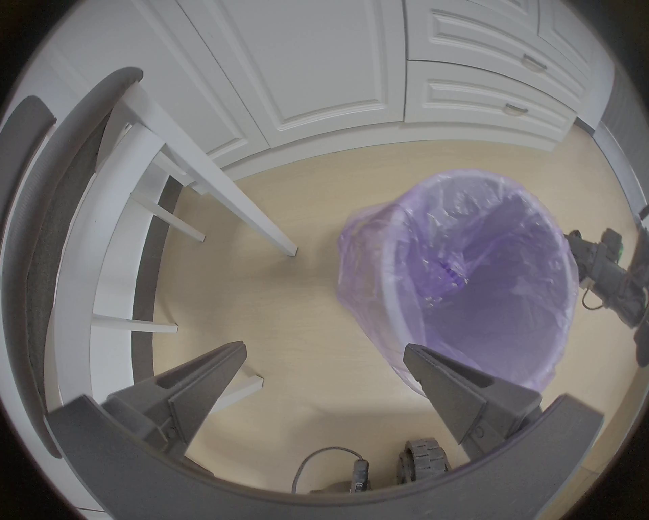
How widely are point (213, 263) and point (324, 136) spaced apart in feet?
1.709

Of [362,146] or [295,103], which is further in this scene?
[362,146]

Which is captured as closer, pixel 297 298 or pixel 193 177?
pixel 193 177

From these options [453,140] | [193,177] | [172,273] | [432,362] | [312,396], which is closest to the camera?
[432,362]

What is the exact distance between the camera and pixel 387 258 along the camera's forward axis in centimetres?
13.6

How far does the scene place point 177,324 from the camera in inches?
18.50

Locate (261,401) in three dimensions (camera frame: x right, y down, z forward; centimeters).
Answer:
(-15.4, 34.1, 34.1)

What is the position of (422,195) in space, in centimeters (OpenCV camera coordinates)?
(9.5, -6.3, 15.0)

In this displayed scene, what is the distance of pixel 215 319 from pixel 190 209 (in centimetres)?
51.1

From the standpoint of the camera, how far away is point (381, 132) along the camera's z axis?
440mm

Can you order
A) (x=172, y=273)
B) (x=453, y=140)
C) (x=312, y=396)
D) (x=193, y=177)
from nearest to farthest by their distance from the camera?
(x=193, y=177) < (x=312, y=396) < (x=453, y=140) < (x=172, y=273)

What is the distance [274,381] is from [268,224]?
34.9cm

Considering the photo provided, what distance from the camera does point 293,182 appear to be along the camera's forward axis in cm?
51.6

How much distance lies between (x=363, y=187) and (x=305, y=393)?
530mm

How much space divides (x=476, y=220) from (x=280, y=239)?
1.116ft

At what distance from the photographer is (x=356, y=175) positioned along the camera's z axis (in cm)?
47.0

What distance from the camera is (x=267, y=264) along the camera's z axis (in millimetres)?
450

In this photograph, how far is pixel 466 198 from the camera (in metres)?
0.159

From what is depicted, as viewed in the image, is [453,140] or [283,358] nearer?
[283,358]

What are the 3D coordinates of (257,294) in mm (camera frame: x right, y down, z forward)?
(-172, 85, 430)

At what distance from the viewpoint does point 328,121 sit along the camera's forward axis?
39.8cm

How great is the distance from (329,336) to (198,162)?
37.3cm

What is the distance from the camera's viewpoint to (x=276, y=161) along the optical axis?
53.5 centimetres
